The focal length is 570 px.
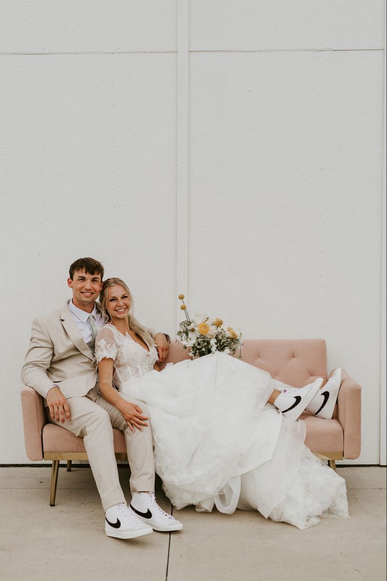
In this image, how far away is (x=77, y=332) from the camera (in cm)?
341

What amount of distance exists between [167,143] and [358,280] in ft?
5.42

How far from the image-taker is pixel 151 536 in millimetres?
2799

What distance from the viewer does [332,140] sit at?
3990mm

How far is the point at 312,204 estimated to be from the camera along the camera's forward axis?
4.01m

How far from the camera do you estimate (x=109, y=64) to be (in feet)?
13.1

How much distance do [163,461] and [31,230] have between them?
6.30ft

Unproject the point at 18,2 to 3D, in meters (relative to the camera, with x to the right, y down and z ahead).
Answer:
(-1.23, -2.02, 4.00)

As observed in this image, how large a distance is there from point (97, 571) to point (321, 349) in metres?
2.00

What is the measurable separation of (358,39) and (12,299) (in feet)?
9.94

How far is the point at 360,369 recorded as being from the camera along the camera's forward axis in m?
4.02

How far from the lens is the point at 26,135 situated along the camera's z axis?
4.01 meters

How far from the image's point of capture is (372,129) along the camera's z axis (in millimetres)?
3984

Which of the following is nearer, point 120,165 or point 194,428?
point 194,428

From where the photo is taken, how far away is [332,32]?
3.97 m

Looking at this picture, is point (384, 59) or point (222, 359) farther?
point (384, 59)

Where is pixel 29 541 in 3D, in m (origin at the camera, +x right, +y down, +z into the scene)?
(-0.80, 1.22, 2.78)

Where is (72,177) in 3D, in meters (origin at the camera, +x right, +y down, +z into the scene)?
(-0.85, -0.79, 4.01)

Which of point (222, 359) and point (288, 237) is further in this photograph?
point (288, 237)

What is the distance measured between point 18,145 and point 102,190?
0.67 meters

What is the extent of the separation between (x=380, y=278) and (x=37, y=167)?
2.53 m
